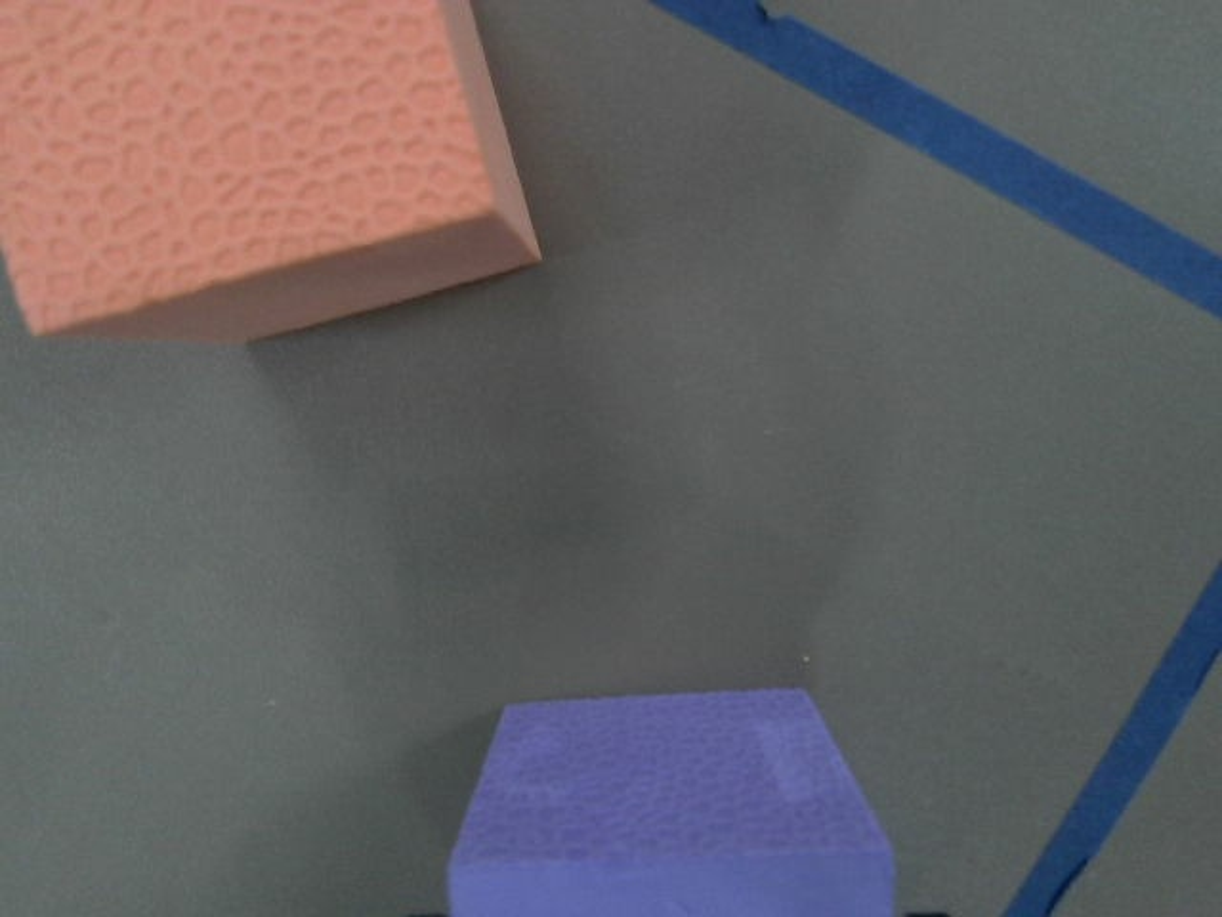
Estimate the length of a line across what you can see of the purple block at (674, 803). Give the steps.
Actual span ≈ 5.9 cm
Edges: (472, 803), (865, 803)
Span in the image = 865 − 472 = 393 px
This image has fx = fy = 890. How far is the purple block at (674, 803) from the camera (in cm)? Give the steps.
Depth = focal length × actual span / span in the image = 890 × 5.9 / 393 = 13.4 cm
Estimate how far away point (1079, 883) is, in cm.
18.4
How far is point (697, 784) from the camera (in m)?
0.138
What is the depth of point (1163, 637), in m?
0.177
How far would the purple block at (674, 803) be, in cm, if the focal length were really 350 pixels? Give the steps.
Depth = focal length × actual span / span in the image = 350 × 5.9 / 393 = 5.3 cm
